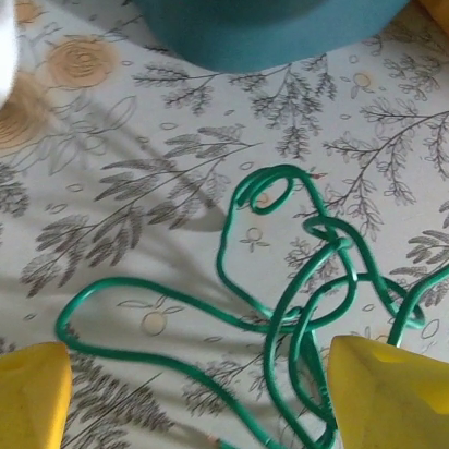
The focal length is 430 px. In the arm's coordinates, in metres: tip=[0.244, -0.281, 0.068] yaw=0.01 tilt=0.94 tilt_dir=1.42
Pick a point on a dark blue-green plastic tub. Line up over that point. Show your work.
Dark blue-green plastic tub: pixel (232, 11)
Going straight down, the gripper lands at: (165, 381)
Offset right in the image ≈ 0.014 m
Offset up in the image ≈ 0.118 m
Image right, in the arm's axes = (cos(yaw), sin(yaw)) = (cos(0.01), sin(0.01)) = (1.000, 0.010)
Image up, in the arm's axes = (-sin(yaw), cos(yaw)) = (-0.010, 1.000)
Move = offset right * image right + offset up * image up = 0.014 * (1.000, 0.010) + 0.118 * (-0.010, 1.000) = (0.013, 0.118) m
Goal = tip + move = (0.244, -0.281) + (0.013, 0.118) = (0.257, -0.163) m
Length of the move = sqrt(0.013^2 + 0.118^2) = 0.119 m
Already lined up (within 0.02 m)? 0.119 >= 0.02, so no
